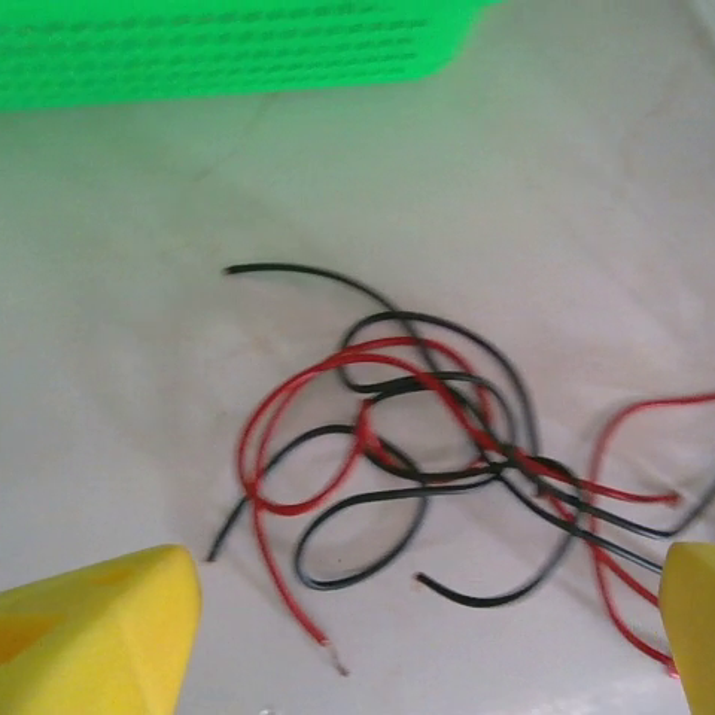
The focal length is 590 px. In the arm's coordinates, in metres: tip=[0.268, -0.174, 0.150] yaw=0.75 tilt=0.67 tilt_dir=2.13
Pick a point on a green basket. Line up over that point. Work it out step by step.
Green basket: at (12, 52)
Going straight down, the gripper lands at: (378, 521)
Offset right in the image ≈ -0.121 m
Offset up in the image ≈ 0.151 m
Image right, in the arm's axes = (cos(yaw), sin(yaw)) = (cos(0.75), sin(0.75)) = (0.732, 0.682)
Image up, in the arm's axes = (-sin(yaw), cos(yaw)) = (-0.682, 0.732)
Move = offset right × image right + offset up × image up = -0.121 × (0.732, 0.682) + 0.151 × (-0.682, 0.732) = (-0.192, 0.028) m
Target = tip + move = (0.268, -0.174) + (-0.192, 0.028) = (0.076, -0.146) m
Distance to move = √((-0.192)² + 0.028²) = 0.194 m
Lined up before the move (within 0.02 m)? 0.194 ≥ 0.02, so no
